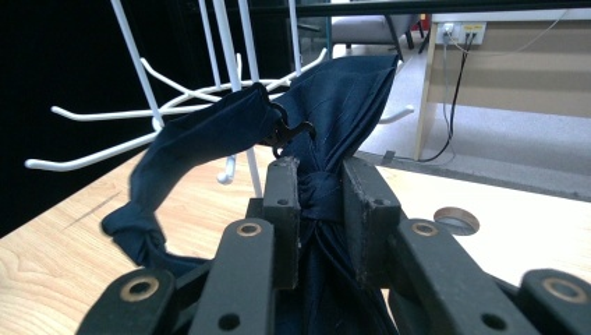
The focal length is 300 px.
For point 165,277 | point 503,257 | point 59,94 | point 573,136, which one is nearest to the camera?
point 165,277

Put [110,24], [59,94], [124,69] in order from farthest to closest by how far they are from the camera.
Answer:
[124,69]
[110,24]
[59,94]

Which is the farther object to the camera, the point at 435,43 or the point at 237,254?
the point at 435,43

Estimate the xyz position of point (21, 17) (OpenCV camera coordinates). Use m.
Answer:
(-0.757, -0.418, 0.838)

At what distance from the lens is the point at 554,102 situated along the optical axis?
1.172 m

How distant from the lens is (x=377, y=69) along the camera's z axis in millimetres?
118

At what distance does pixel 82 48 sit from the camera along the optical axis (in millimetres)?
991

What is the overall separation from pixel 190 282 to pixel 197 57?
145.6 centimetres

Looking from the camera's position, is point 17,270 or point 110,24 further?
point 110,24

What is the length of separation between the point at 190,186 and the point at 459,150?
5.003 feet

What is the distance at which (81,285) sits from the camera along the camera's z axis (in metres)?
0.335

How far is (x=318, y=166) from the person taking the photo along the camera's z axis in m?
0.108

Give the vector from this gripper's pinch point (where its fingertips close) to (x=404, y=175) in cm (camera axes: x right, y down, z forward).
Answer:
(15.3, 0.2, 32.8)

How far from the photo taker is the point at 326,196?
0.320 feet

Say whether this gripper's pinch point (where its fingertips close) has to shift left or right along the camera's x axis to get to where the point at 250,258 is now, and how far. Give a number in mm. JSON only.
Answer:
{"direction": "left", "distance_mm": 18}

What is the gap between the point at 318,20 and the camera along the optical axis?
1606 millimetres

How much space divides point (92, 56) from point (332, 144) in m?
1.212

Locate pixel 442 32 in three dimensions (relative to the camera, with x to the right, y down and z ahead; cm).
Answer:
(59.0, -53.7, 119.3)

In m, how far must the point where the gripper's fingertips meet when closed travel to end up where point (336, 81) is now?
0.044

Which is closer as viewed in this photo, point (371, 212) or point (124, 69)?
point (371, 212)

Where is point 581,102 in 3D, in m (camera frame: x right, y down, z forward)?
(1.089, -0.248, 1.139)

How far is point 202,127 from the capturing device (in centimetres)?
11.5

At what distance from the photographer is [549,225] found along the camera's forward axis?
13.30 inches

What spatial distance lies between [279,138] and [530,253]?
0.330 meters

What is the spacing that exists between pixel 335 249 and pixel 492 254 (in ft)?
1.001

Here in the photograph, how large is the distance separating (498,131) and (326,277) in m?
1.974

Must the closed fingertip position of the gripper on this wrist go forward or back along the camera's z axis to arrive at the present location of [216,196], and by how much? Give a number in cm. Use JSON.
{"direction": "forward", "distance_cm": 33.1}
